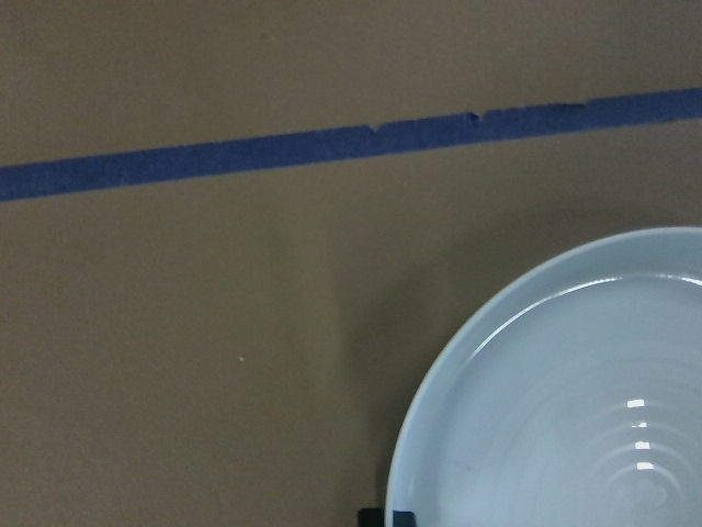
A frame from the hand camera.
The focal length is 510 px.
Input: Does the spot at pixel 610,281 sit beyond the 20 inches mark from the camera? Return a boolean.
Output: false
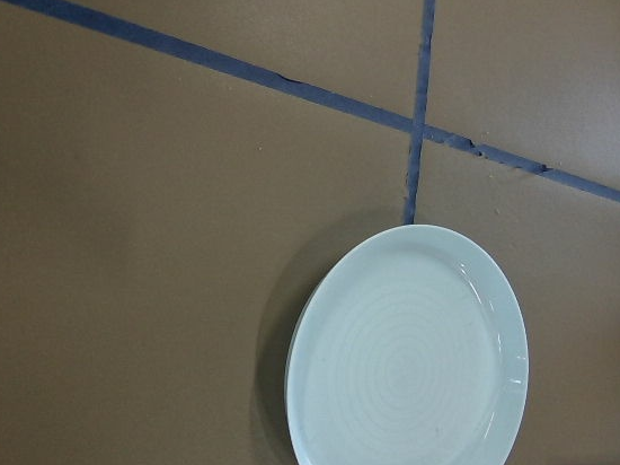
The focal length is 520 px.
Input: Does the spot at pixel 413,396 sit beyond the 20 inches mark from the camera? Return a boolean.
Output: false
